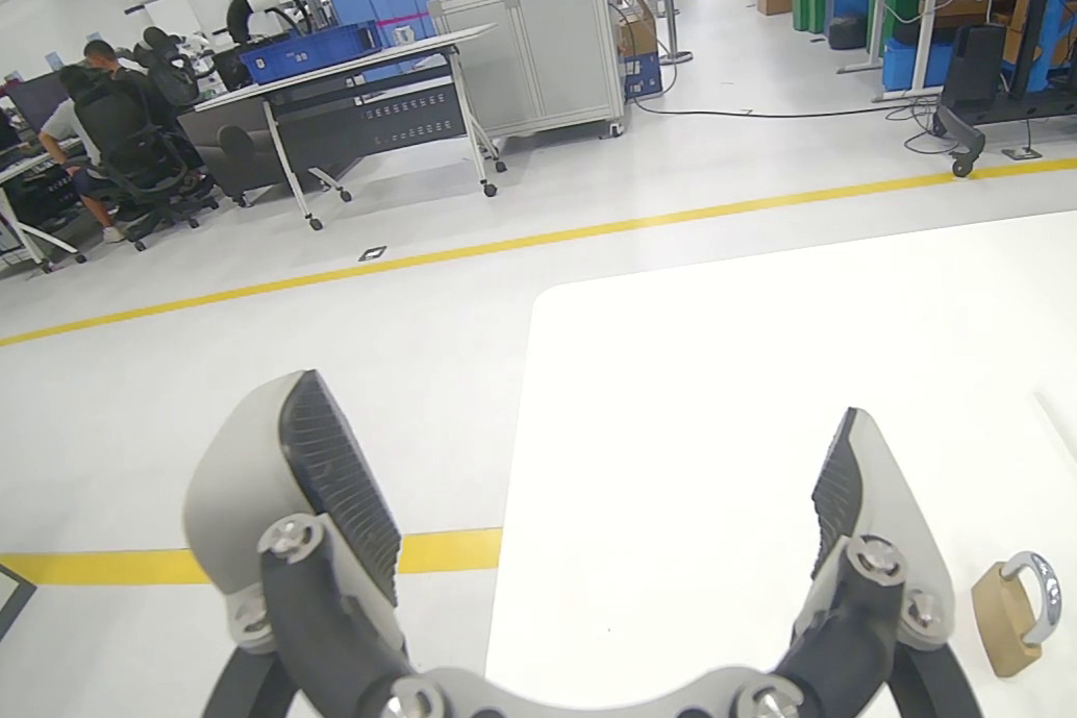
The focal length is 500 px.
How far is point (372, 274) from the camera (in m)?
2.226
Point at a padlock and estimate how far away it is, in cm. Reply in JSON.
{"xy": [1019, 616], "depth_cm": 21.8}
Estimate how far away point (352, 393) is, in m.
1.647
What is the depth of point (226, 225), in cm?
316.2
